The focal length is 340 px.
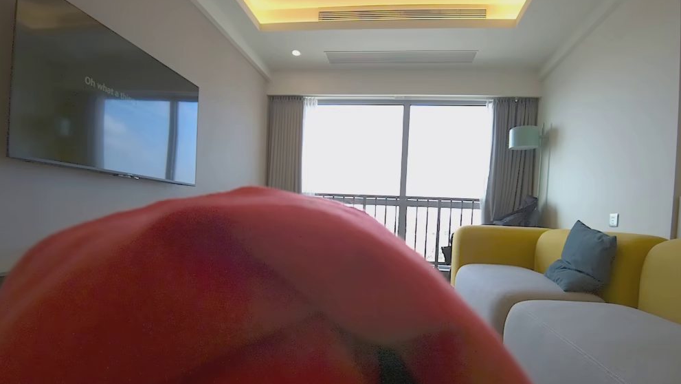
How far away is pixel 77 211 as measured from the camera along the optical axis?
5.521 ft

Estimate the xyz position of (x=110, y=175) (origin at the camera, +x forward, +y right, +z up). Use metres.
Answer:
(1.869, -1.216, 0.087)

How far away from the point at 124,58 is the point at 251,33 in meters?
1.641

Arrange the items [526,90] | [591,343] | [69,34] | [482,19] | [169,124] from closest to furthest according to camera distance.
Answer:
[591,343] → [69,34] → [169,124] → [482,19] → [526,90]

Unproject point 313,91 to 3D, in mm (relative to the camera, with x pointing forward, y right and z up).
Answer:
(3864, -291, 1108)

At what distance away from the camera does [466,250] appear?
8.811 feet

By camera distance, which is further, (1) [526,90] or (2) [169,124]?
(1) [526,90]

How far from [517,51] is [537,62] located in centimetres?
33.4

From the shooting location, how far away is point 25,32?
1.399 m

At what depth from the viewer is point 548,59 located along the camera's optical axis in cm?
321.4

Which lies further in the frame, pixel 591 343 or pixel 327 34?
pixel 327 34

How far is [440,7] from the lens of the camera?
2.904 m

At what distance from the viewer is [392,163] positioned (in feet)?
12.819

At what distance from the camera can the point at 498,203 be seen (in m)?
3.480

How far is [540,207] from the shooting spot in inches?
123.36

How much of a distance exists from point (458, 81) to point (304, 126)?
1.723m

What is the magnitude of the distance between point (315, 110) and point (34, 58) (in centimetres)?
285.7
